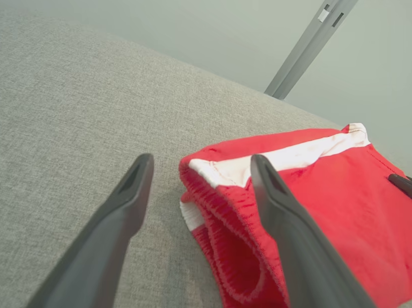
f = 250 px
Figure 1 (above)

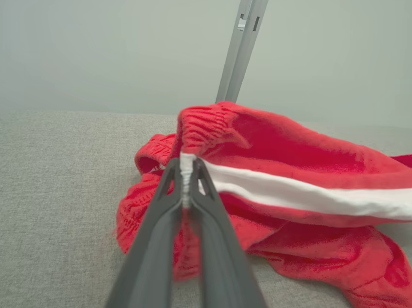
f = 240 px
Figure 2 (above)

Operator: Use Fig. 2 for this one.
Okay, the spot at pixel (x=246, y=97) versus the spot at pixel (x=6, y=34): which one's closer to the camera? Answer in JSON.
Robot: {"answer": "spot at pixel (x=6, y=34)"}
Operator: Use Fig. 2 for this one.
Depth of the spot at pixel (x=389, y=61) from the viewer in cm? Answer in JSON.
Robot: {"answer_cm": 83.4}
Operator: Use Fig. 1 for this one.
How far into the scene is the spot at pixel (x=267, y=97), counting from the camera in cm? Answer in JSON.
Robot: {"answer_cm": 38.5}
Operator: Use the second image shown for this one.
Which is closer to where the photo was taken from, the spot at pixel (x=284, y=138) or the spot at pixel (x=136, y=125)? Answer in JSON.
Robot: {"answer": "spot at pixel (x=284, y=138)"}
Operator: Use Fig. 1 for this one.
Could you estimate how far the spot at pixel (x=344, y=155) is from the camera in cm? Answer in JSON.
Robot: {"answer_cm": 28.9}
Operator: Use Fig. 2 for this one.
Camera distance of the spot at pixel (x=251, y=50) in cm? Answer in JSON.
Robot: {"answer_cm": 67.1}
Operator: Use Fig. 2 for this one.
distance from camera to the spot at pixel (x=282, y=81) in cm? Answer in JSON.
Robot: {"answer_cm": 76.1}
